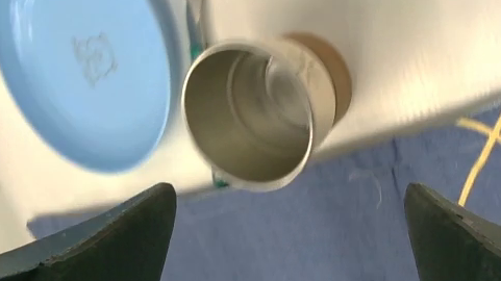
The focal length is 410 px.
- Would cropping away the left half of the photo leave the light blue plate seen at (80, 47) in it?
= no
- If you cut the photo in half but wanted to keep the light blue plate seen at (80, 47), which half would you keep, right or left?
= left
